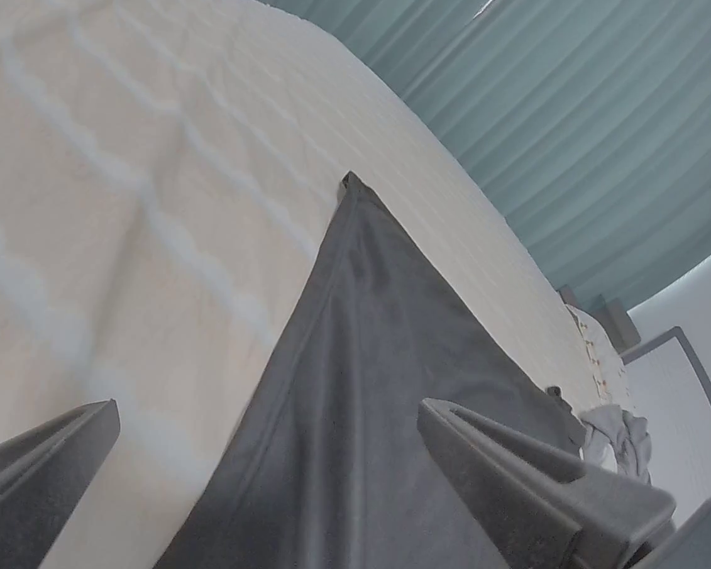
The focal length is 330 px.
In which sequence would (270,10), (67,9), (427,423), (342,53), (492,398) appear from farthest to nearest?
(342,53) > (270,10) > (492,398) > (67,9) > (427,423)

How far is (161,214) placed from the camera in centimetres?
14.1

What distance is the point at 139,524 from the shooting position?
0.081 metres

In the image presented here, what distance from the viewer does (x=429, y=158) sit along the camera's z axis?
2.443 feet

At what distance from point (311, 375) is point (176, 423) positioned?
7.5 cm

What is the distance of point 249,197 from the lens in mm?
200

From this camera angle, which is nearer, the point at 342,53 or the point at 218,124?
the point at 218,124

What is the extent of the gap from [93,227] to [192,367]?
75 mm

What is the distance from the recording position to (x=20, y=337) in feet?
0.235

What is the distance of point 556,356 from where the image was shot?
0.723m

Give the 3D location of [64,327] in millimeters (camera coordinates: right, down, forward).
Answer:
(-100, 19, 85)

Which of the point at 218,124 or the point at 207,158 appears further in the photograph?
the point at 218,124

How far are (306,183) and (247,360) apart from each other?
0.565 feet

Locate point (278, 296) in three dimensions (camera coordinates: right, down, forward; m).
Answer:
(-0.043, 0.007, 0.179)

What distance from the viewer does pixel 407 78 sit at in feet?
4.376

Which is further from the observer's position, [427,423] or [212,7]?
[212,7]

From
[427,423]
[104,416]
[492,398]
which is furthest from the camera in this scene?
[492,398]

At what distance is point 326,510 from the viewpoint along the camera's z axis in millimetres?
139

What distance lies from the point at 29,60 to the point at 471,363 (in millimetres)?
429

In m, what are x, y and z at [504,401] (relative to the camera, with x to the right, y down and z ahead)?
(0.163, 0.125, 0.345)

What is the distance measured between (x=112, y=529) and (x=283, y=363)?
103 millimetres

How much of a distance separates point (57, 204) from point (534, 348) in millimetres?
669

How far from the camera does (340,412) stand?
0.562 ft
